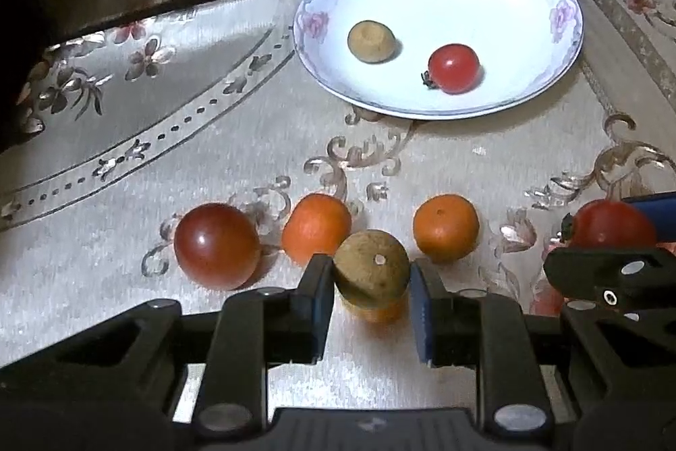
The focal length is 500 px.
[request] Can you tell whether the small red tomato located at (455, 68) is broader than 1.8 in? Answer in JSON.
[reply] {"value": false}
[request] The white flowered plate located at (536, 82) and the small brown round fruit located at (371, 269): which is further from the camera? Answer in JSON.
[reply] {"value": "white flowered plate"}
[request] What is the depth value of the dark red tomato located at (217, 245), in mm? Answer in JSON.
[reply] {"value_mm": 211}
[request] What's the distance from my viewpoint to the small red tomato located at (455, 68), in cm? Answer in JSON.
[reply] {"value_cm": 27.3}
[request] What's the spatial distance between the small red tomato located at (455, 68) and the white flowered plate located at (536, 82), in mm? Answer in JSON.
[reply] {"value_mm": 46}
